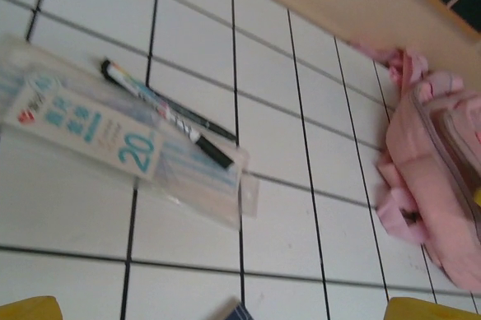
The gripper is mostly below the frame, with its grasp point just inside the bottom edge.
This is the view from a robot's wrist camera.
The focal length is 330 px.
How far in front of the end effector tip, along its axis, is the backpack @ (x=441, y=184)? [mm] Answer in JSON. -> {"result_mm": 305}
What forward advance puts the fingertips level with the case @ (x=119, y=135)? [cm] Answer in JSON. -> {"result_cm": 18.5}
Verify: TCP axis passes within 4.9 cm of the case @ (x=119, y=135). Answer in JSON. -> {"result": false}
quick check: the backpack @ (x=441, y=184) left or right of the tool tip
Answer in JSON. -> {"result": "right"}
